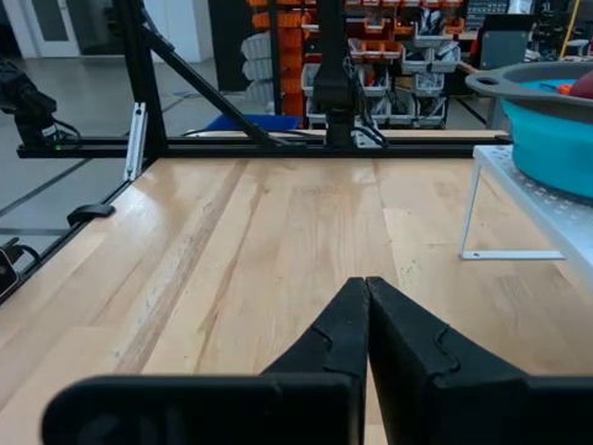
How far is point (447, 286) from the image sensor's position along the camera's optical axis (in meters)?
0.43

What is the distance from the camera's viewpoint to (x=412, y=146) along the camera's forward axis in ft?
2.54

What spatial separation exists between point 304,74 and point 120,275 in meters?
2.25

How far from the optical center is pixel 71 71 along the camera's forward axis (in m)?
5.21

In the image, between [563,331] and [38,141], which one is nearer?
[563,331]

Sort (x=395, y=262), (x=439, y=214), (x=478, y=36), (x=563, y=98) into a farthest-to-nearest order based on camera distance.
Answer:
(x=478, y=36)
(x=439, y=214)
(x=395, y=262)
(x=563, y=98)

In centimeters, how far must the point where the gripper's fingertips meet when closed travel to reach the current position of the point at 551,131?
24.0

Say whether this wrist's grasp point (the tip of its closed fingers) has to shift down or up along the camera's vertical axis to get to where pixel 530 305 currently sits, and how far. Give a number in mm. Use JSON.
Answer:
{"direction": "down", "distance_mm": 67}

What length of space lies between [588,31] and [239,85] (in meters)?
3.16

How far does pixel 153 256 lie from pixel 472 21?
2620 millimetres

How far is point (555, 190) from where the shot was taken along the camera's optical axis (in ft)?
1.01

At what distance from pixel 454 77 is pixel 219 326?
215.5cm

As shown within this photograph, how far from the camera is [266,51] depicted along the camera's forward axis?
2645 millimetres

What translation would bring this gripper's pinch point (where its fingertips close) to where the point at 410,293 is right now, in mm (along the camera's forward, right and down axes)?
(312, 104, 57)

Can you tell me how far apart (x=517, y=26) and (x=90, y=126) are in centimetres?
307.1

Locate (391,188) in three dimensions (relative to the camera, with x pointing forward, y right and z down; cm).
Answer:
(64.9, 15.6, -5.6)

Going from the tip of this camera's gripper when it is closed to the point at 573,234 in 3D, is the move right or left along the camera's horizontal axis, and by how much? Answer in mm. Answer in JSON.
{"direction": "right", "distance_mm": 168}

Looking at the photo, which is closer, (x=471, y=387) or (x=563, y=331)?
(x=471, y=387)

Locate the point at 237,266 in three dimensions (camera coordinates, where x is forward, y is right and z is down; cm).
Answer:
(47.8, -6.8, 5.2)

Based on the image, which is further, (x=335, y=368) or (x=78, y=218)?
(x=78, y=218)

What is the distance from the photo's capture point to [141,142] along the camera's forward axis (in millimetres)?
745

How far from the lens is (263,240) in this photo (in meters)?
0.53

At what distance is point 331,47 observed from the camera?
2.236 feet

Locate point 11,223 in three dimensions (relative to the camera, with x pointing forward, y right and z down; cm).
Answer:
(235.2, -159.9, 0.4)

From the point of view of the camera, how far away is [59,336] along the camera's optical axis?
391 millimetres

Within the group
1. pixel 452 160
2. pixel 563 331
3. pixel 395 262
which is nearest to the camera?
pixel 563 331
